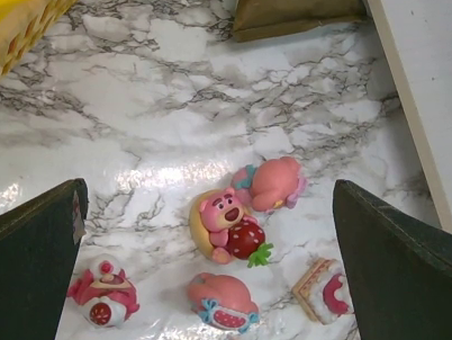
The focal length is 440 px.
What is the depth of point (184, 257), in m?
0.370
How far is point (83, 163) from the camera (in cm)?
34.9
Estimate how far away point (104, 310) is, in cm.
27.4
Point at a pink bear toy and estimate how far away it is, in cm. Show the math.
Position in the image: (270, 186)
Edge pixels: (265, 162), (274, 208)
Span in the image = √((274 − 265)² + (208 − 162)²) = 47 px
Real span ≈ 4.0 cm
Depth = focal length × real span / span in the image = 440 × 4.0 / 47 = 37.4 cm
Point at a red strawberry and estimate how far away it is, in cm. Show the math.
Position in the image: (247, 239)
Edge pixels: (230, 229), (268, 256)
Span in the image = √((268 − 230)² + (256 − 229)²) = 47 px
Real span ≈ 3.7 cm
Depth = focal length × real span / span in the image = 440 × 3.7 / 47 = 34.6 cm
